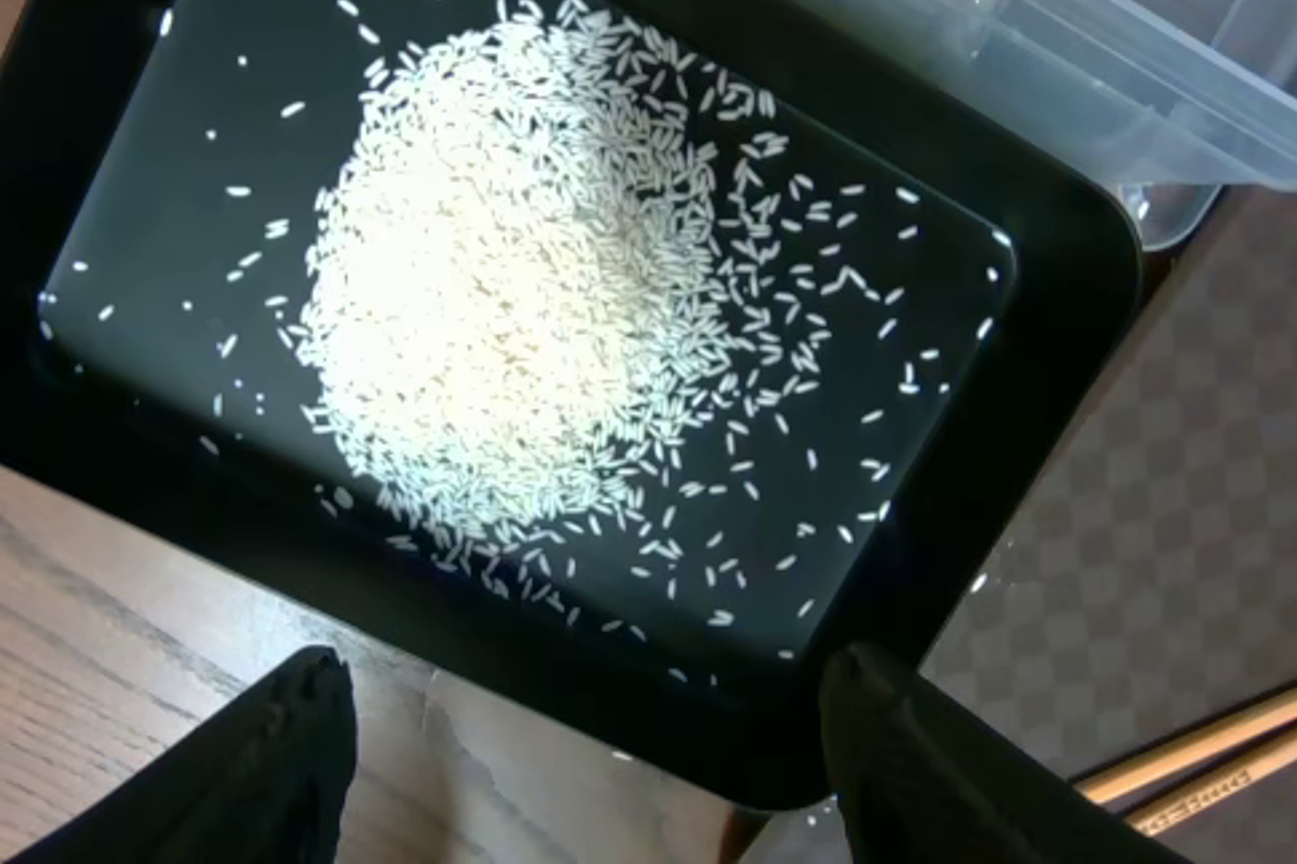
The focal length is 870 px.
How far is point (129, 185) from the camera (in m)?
0.242
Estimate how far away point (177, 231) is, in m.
0.244
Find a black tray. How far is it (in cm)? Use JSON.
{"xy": [78, 407], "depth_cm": 24.8}
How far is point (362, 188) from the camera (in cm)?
24.4
